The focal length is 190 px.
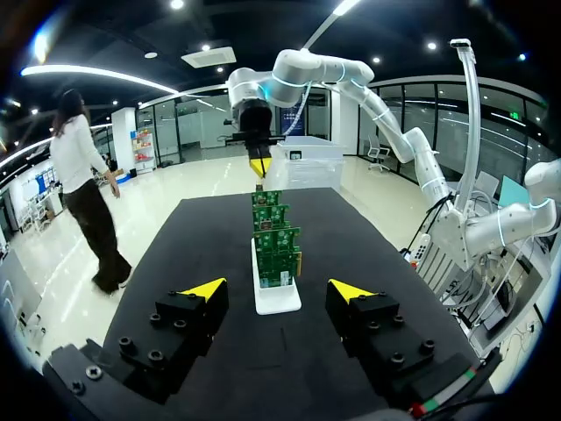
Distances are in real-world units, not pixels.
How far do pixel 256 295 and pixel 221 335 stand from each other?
104mm

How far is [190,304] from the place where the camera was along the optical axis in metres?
0.065

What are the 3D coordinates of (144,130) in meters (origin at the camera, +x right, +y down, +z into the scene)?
(-4.423, -2.672, 4.252)

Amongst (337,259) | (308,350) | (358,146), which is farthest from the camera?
(358,146)

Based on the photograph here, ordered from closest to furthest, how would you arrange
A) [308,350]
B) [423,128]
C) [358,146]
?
[308,350]
[423,128]
[358,146]

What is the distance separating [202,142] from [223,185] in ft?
9.172

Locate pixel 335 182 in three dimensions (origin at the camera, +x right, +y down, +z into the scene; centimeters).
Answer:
(81.1, -46.5, 270.5)

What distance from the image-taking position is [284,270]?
0.945 feet

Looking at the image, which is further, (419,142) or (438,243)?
(419,142)

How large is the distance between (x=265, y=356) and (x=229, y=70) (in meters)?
5.296

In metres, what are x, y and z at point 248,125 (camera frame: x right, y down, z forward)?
(-0.074, -0.195, 0.373)

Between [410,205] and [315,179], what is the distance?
1.678 m

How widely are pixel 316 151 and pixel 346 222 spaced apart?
6.845ft

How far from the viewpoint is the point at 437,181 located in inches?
21.19

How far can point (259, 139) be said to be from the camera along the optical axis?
0.391m

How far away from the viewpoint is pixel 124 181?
419.2 centimetres

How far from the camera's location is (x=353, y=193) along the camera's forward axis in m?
2.916

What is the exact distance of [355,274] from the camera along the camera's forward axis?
0.366 meters

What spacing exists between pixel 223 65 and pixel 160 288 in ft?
15.867

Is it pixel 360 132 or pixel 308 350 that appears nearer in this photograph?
pixel 308 350

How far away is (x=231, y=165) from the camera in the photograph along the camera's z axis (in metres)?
4.551

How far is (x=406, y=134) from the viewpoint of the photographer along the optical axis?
62.3 cm

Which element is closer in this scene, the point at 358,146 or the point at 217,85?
the point at 217,85
